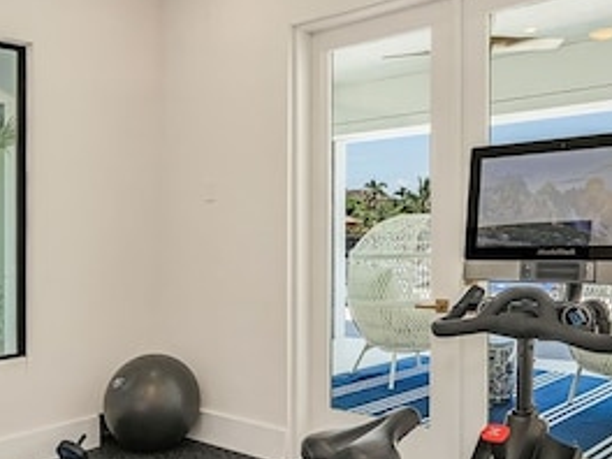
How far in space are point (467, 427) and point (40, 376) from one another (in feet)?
7.39

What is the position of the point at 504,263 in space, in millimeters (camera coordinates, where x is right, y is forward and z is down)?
(762, 2879, 127)

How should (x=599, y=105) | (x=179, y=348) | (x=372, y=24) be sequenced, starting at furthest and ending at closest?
(x=179, y=348) → (x=372, y=24) → (x=599, y=105)

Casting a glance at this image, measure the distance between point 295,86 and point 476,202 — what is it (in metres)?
1.35

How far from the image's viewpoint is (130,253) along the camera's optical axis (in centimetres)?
439

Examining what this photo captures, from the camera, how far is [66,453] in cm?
374

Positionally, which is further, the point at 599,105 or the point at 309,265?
the point at 309,265

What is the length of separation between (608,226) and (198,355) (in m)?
2.52

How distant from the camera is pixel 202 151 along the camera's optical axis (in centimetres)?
427

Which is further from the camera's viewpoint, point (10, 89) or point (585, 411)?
point (10, 89)

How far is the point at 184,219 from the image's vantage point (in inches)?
173

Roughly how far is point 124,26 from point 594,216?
2959mm

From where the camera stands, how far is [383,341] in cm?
371

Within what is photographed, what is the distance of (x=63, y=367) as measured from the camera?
4022 mm

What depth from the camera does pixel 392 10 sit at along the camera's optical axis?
11.7 feet

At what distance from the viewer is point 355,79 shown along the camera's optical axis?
3.79 meters

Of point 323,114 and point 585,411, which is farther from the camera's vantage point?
point 323,114

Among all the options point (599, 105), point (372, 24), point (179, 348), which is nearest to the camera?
point (599, 105)

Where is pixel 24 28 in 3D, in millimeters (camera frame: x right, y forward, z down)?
(-1543, 3801, -1097)

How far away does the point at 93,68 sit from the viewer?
415 cm

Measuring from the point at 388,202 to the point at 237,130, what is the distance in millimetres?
1003

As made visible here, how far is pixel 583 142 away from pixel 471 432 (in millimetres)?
1417

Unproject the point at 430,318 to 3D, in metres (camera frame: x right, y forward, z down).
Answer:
(0.58, 3.50, 0.42)
